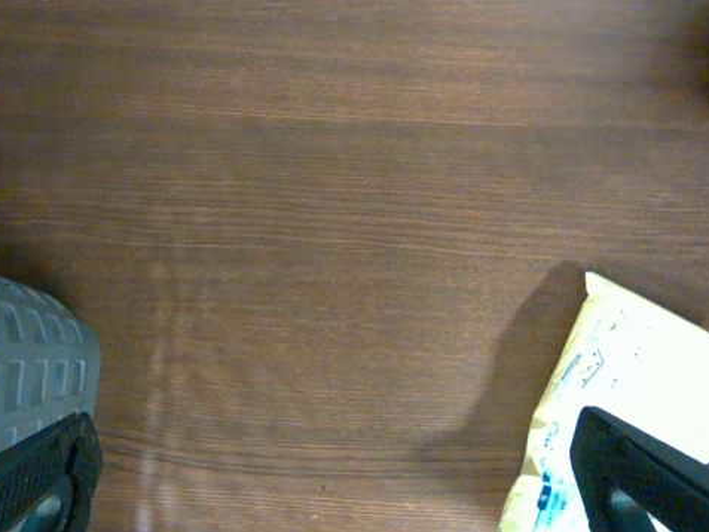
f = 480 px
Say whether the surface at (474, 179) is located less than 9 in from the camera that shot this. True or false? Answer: False.
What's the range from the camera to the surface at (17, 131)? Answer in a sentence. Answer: The depth is 15.1 in.
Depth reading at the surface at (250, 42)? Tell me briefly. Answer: Roughly 15.7 in from the viewpoint.
